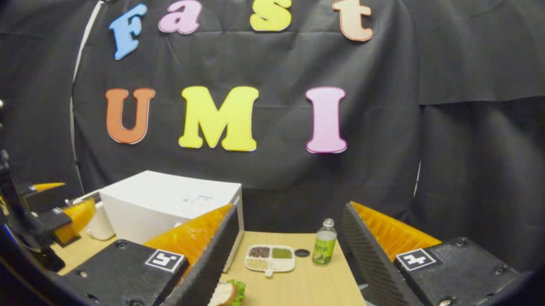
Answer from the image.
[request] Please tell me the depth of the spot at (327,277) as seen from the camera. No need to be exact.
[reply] 53 cm.
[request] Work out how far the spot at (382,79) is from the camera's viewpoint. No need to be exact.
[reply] 78 cm.
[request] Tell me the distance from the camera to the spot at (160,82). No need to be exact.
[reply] 83 cm.
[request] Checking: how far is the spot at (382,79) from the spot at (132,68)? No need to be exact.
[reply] 118 cm.
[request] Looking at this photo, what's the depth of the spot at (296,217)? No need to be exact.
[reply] 93 cm.
